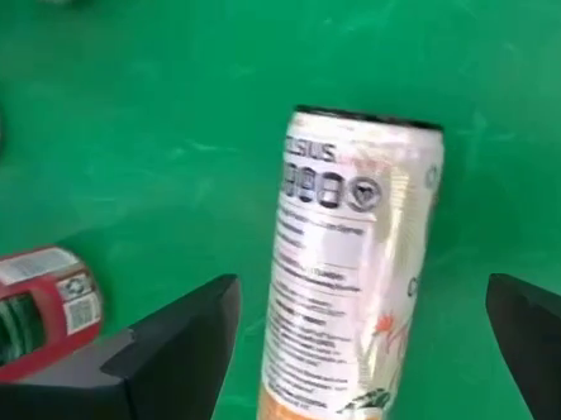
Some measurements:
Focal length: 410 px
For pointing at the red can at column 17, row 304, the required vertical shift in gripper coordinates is down.
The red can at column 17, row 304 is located 7 in from the end effector's fingertips.
